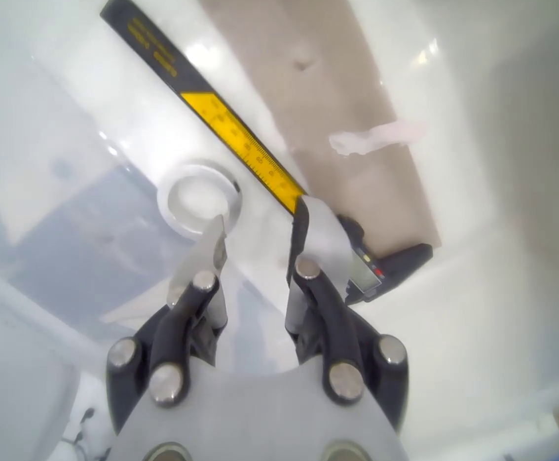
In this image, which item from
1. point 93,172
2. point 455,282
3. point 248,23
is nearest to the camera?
point 248,23

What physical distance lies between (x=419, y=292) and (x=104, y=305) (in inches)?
10.49

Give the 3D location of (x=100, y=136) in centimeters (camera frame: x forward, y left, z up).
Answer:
(12.7, 10.6, 5.5)

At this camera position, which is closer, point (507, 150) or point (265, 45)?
point (265, 45)

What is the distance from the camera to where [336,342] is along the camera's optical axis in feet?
0.225

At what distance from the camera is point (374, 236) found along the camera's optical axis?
169mm

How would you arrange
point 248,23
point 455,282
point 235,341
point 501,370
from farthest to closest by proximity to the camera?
point 501,370 → point 235,341 → point 455,282 → point 248,23

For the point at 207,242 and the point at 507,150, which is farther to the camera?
the point at 507,150

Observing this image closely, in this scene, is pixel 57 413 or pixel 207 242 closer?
pixel 207 242

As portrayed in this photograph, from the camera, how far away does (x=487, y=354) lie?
24.8 centimetres

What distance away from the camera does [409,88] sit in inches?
4.89

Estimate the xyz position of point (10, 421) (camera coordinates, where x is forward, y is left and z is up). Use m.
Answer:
(0.211, 0.293, -0.212)

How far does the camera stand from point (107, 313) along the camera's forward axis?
0.199 metres

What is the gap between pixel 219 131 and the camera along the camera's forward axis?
12.4 centimetres

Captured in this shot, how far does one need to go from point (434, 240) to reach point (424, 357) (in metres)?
0.141

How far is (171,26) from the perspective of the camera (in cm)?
10.4

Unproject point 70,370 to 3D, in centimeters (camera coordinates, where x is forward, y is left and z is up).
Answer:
(30.4, 29.7, -20.2)

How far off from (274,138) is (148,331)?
4.36 inches

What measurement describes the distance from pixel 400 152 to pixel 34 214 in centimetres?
24.9

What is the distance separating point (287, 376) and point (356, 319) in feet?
0.101

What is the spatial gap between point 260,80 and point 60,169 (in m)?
0.135

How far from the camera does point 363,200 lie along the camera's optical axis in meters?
0.155

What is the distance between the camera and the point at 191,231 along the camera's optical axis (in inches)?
5.97
